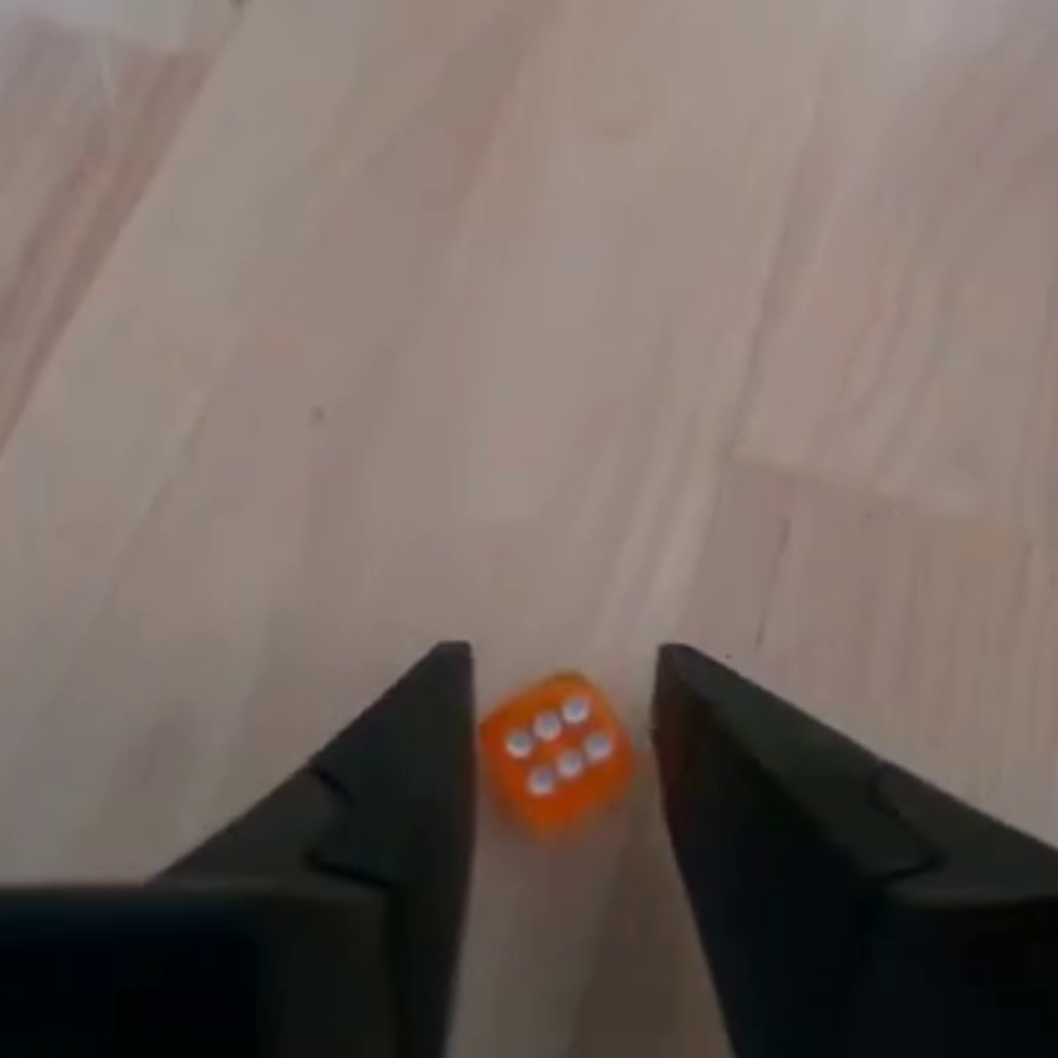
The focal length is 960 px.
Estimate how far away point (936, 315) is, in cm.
13.6
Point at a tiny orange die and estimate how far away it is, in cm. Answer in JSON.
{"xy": [551, 739], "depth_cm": 11.0}
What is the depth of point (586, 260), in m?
0.140
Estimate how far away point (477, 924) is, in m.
0.109
